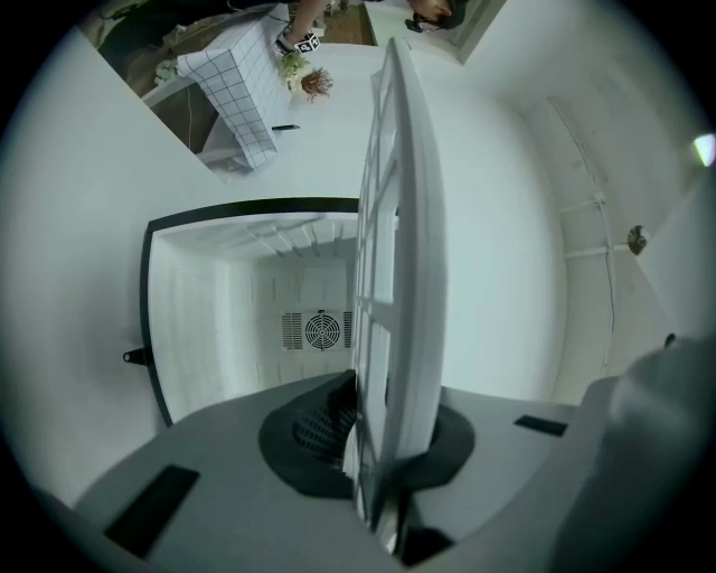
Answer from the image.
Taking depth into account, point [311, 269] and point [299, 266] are 3.1 cm apart.
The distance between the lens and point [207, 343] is 29.4 cm.
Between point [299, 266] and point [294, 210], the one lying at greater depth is point [299, 266].
